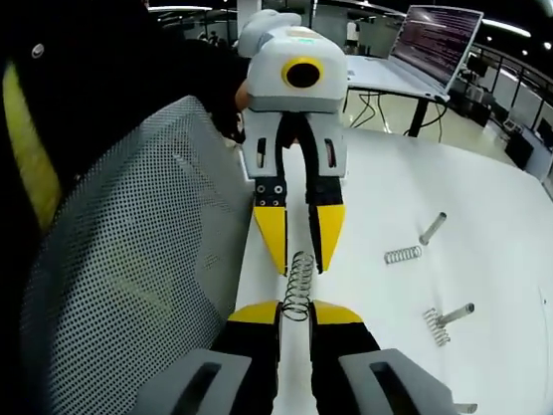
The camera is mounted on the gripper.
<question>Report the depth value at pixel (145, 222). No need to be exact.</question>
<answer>The depth is 6 in.</answer>
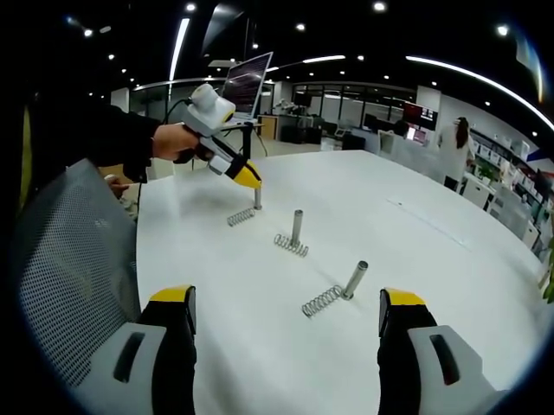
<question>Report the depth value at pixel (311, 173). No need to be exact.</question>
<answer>The depth is 22 in.</answer>
